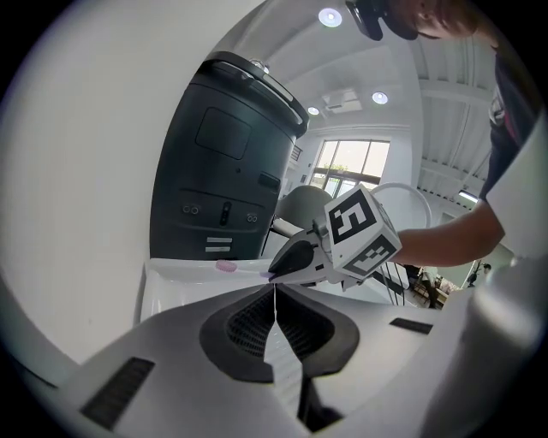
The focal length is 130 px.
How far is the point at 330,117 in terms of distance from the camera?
14.374 feet

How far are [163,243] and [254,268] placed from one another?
309 millimetres

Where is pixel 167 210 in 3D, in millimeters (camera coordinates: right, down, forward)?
(-309, -28, 316)

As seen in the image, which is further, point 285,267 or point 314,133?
point 314,133

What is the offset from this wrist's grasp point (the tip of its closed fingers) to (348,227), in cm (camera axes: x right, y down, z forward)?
(7.2, -4.6, 1.7)

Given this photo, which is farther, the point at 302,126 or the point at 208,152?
the point at 302,126

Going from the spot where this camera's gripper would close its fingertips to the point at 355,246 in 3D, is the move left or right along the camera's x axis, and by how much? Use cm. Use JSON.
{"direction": "right", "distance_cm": 7.0}

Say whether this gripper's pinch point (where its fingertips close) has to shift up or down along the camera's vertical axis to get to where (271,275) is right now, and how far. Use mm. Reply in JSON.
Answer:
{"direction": "down", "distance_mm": 42}

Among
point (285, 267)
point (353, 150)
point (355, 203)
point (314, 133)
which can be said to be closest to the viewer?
point (355, 203)

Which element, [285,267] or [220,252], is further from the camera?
[220,252]

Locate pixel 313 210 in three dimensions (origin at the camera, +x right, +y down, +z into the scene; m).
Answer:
(0.250, -0.064, 0.778)

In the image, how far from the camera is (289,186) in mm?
6556

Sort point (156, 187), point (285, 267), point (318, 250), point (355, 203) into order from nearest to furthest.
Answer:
point (355, 203) < point (318, 250) < point (285, 267) < point (156, 187)

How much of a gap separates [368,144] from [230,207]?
5829mm

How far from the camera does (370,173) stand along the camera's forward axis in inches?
152.95

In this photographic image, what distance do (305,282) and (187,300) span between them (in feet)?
0.60

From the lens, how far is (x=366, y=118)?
3.31 meters

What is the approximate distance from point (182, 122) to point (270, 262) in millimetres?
445

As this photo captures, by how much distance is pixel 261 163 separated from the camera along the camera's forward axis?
1.471ft

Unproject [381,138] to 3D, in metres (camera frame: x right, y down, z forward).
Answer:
(3.889, -2.966, 3.376)

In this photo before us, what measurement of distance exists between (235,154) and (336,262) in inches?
15.90

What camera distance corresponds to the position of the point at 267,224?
609 mm

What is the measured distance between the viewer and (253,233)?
0.56 meters

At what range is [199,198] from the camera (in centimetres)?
36.2

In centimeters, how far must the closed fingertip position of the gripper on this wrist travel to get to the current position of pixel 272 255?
143.4

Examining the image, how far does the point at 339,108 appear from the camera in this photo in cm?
369.1

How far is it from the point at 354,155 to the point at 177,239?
5.93 m
